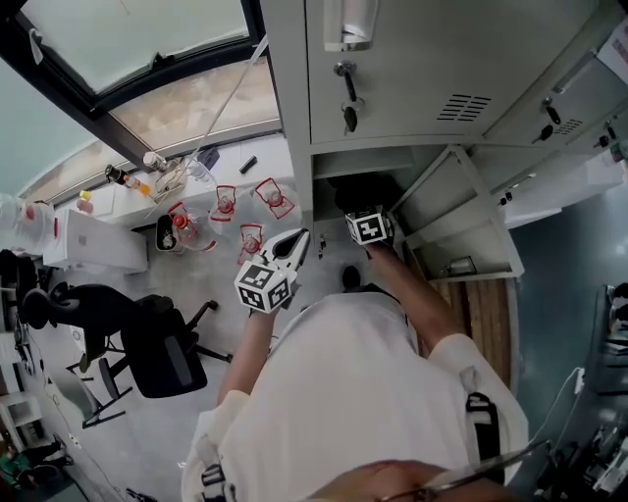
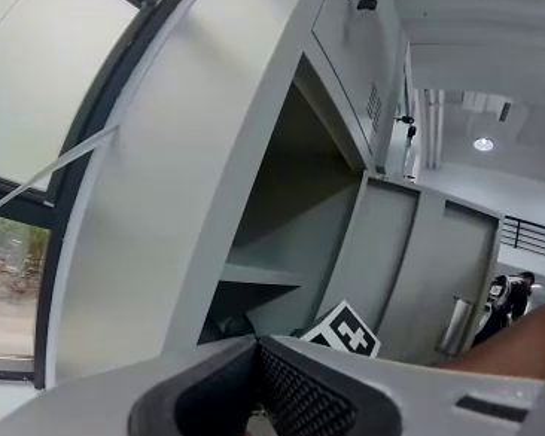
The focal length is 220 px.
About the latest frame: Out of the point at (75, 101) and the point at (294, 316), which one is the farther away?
point at (75, 101)
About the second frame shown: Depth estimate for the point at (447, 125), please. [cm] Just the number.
458
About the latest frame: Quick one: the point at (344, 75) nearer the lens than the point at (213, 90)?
nope
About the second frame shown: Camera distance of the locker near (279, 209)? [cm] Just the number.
47
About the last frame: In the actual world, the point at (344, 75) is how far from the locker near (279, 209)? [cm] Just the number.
28
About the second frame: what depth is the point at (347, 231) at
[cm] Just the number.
36
